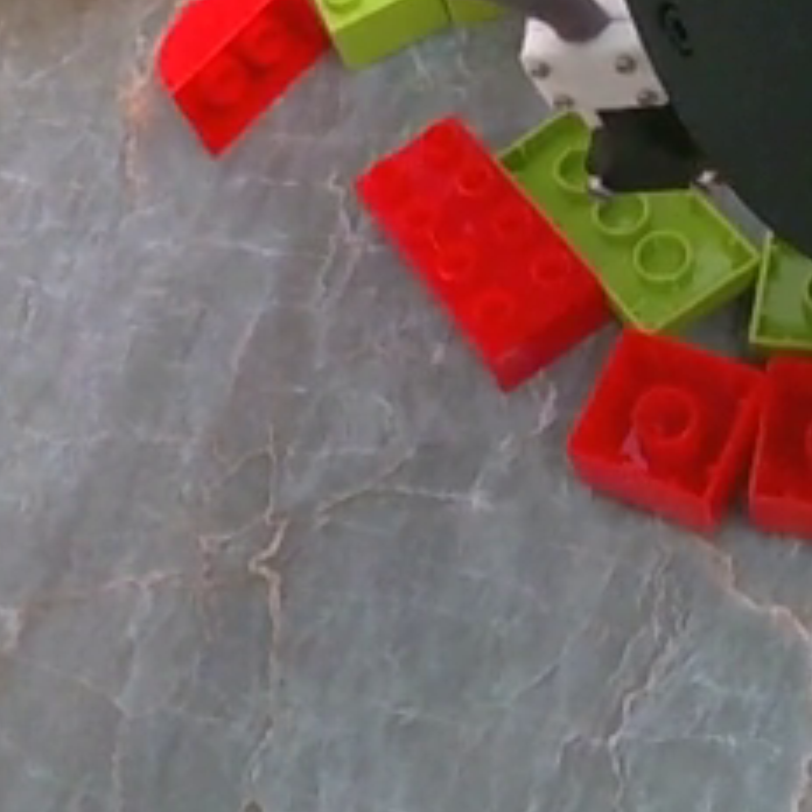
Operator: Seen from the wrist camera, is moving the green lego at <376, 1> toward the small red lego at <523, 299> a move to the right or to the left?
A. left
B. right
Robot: B.
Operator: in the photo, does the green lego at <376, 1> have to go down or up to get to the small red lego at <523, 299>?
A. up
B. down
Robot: B.
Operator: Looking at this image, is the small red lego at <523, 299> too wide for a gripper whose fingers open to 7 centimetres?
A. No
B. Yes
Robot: A.
